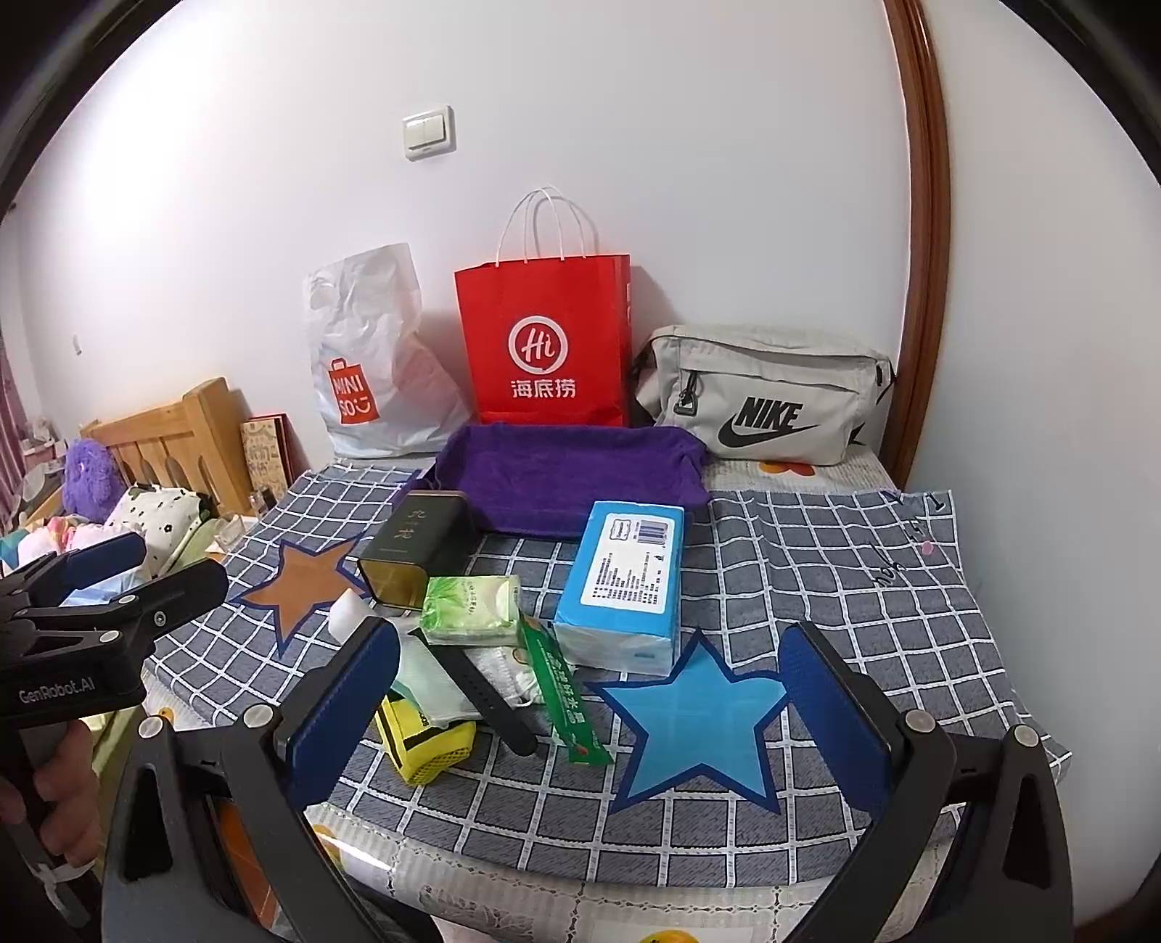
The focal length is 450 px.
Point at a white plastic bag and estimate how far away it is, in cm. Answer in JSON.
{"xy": [389, 400], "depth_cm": 58.2}
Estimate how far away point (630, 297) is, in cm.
64.9
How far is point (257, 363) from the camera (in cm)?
78.8
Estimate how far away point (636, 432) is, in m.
0.618
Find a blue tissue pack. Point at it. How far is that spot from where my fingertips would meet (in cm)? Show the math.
Where the fingertips would meet: at (593, 617), depth ≈ 12.9 cm
Blue tissue pack: at (618, 603), depth ≈ 33.0 cm
Ahead = object depth - fingertip depth = 33.0 - 12.9 = 20.1 cm
Right of the fingertips ≈ 2.1 cm
Down from the fingertips ≈ 4.6 cm
Distance = √(ahead² + right² + down²) = √(20.1² + 2.1² + 4.6²) = 20.7 cm
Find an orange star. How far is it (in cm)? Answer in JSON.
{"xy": [308, 581], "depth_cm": 43.3}
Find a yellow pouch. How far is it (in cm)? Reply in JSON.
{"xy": [421, 751], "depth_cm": 25.8}
